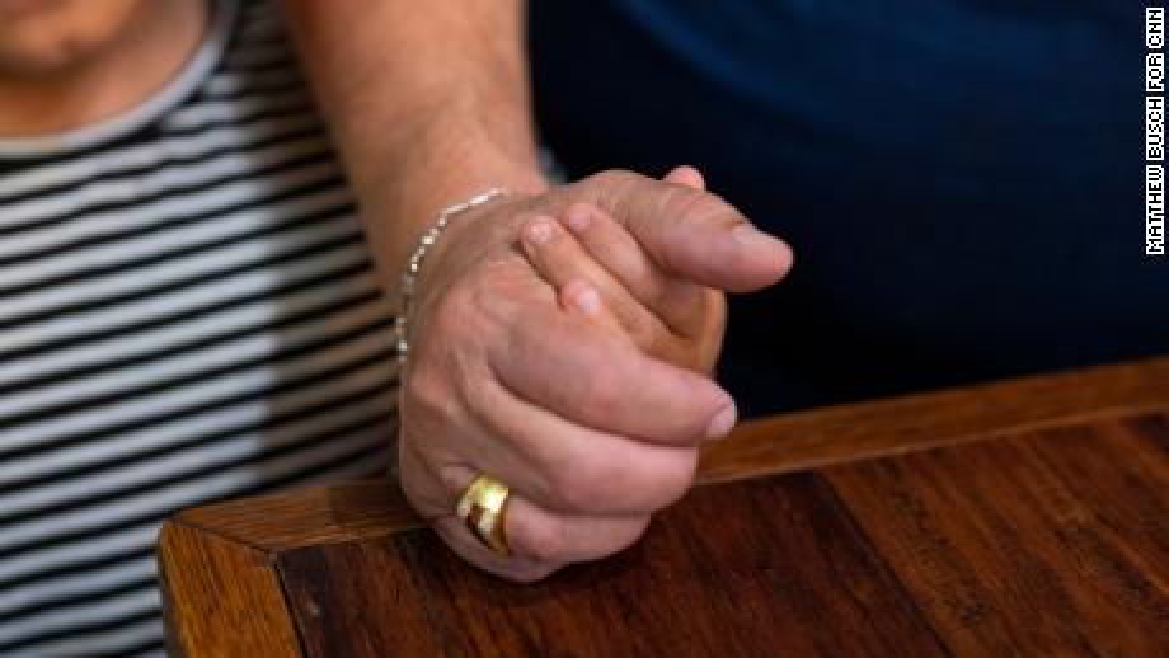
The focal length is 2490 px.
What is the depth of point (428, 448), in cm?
69.2
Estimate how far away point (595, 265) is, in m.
0.68
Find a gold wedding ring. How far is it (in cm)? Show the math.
Position in the image: (486, 511)
Endpoints: (479, 476), (496, 552)
Size in the image = √((496 - 479)² + (552 - 476)²) = 78 px
Physical size ≈ 2.1 cm
Depth = focal length · physical size / size in the image = 2490 · 2.1 / 78 = 67.0 cm
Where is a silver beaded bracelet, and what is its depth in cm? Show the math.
Position in the image: (423, 255)
Endpoints: (397, 356), (491, 189)
Size in the image = √((491 - 397)² + (356 - 189)²) = 192 px
Physical size ≈ 5.9 cm
Depth = focal length · physical size / size in the image = 2490 · 5.9 / 192 = 76.5 cm
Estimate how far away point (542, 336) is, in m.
0.66
